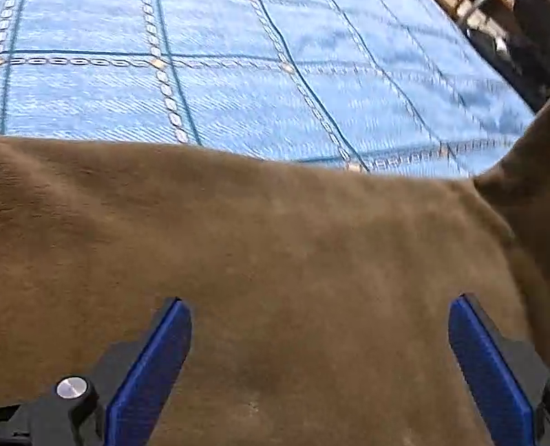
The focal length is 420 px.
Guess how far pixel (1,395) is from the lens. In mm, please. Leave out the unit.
120

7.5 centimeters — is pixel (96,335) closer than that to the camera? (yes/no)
no

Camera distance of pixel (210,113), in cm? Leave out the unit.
30.0

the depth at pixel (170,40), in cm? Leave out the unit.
32.8

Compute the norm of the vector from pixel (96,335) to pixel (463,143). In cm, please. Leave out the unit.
41.5

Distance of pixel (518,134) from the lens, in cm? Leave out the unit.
52.6

